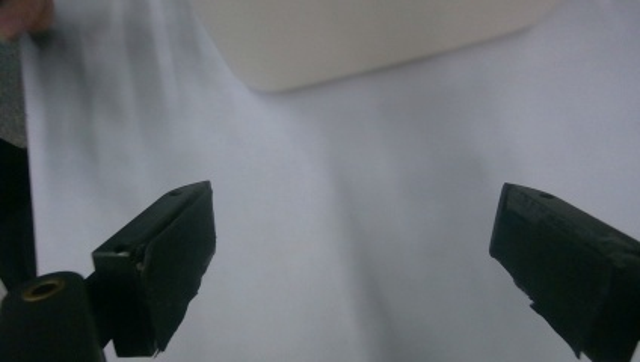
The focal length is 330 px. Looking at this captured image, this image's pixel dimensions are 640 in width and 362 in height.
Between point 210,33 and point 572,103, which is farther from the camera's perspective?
point 572,103

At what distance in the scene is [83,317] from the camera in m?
0.051

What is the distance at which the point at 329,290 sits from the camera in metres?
0.215

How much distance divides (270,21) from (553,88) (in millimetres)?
214

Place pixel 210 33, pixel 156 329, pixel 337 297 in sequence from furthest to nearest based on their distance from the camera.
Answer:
pixel 337 297, pixel 210 33, pixel 156 329

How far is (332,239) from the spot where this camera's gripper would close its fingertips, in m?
0.115

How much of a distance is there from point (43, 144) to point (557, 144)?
0.377 meters

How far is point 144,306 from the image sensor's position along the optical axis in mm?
60

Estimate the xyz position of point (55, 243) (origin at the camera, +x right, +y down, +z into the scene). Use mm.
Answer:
(-183, 44, 226)

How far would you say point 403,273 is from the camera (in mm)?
217

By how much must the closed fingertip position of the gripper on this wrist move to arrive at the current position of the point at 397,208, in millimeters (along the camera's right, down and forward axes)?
(45, 13, 114)

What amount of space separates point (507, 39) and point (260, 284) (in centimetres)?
25.9

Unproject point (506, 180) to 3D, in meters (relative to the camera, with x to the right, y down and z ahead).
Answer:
(0.131, 0.000, 0.228)

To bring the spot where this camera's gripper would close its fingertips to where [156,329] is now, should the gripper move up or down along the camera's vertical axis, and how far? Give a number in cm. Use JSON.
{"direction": "down", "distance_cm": 2.2}

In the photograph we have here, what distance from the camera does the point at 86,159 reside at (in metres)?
0.239

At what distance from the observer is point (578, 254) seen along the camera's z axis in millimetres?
64

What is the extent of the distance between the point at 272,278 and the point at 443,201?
12.7 centimetres

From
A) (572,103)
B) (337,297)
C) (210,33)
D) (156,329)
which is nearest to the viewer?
(156,329)

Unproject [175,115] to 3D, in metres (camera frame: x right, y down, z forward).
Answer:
(-0.108, -0.049, 0.245)

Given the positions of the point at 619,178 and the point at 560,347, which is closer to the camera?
the point at 560,347

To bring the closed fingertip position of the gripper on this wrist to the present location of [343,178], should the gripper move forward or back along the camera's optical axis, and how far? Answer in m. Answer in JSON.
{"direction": "forward", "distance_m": 0.119}

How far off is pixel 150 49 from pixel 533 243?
0.285 meters

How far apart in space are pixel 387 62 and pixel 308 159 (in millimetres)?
91

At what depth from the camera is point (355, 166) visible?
23.4cm

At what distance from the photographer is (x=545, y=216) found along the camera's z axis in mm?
72

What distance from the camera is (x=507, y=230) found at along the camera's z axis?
8.2cm

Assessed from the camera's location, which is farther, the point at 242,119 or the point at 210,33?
the point at 242,119
